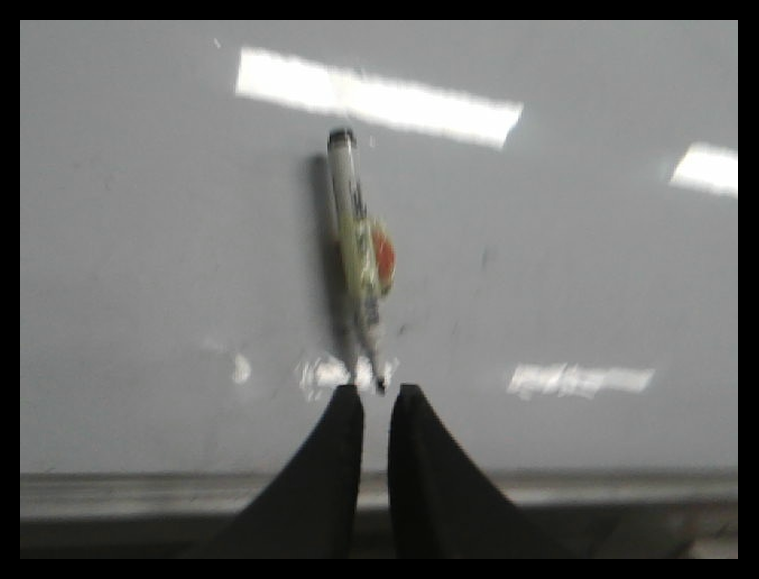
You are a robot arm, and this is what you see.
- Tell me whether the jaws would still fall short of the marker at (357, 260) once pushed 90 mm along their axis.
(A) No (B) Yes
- B
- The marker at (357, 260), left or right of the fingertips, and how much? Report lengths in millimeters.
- left by 9 mm
